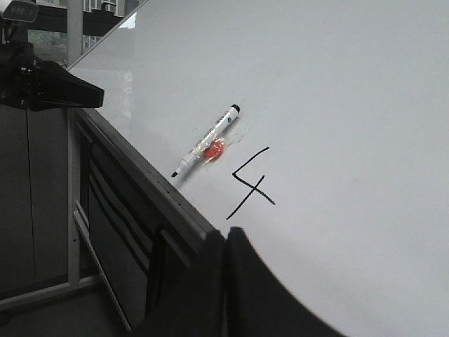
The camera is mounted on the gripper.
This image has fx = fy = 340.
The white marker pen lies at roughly 17.5 inches from the camera.
